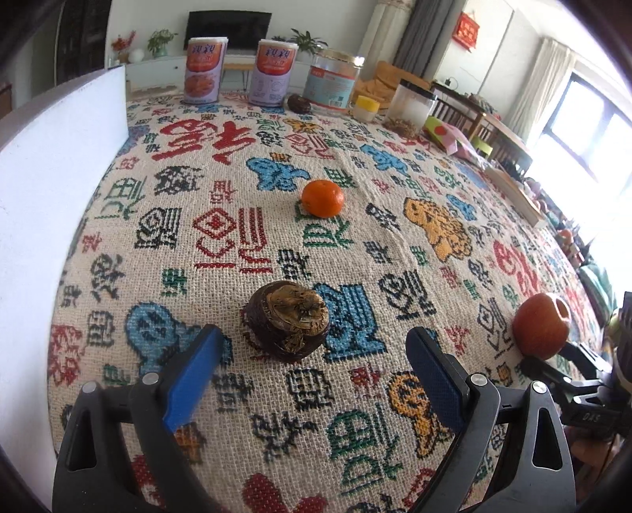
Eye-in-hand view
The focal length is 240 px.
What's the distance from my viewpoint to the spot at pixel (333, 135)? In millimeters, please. 319
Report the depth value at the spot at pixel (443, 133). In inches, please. 17
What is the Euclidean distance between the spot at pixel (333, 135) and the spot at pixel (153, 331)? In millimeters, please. 326
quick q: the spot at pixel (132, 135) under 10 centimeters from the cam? no
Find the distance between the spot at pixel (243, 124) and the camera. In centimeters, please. 28
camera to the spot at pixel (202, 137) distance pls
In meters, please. 0.24
